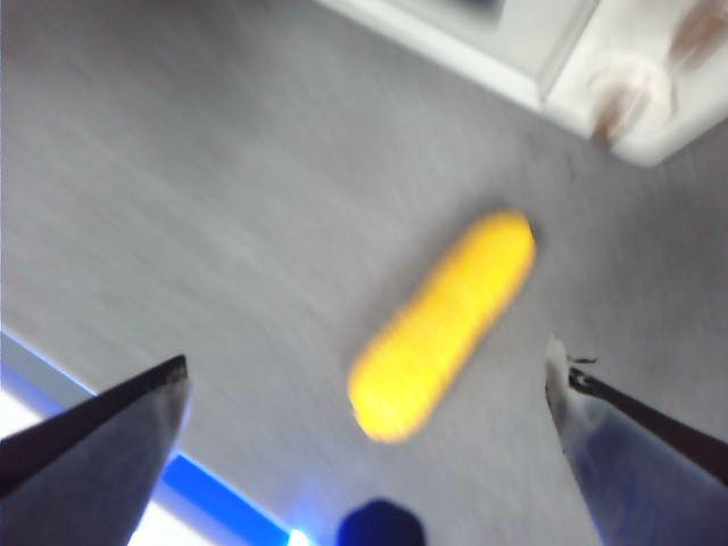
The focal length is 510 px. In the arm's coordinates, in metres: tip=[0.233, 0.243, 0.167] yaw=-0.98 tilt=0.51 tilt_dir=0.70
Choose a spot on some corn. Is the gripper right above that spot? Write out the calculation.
Corn: at (445, 323)
Where the gripper would land: (384, 357)
Error right in the picture ≈ 0.029 m
Error up in the picture ≈ 0.017 m
Picture right, in the arm's axes = (cos(yaw), sin(yaw)) = (cos(-0.98), sin(-0.98)) = (0.557, -0.830)
Picture up, in the arm's axes = (-sin(yaw), cos(yaw)) = (0.830, 0.557)
Move = error right × picture right + error up × picture up = 0.029 × (0.557, -0.830) + 0.017 × (0.830, 0.557) = (0.030, -0.015) m
Target = tip + move = (0.233, 0.243) + (0.030, -0.015) = (0.263, 0.228) m
Distance to move = √(0.030² + (-0.015)²) = 0.034 m
Lined up (within 0.02 m)? 0.034 ≥ 0.02, so no
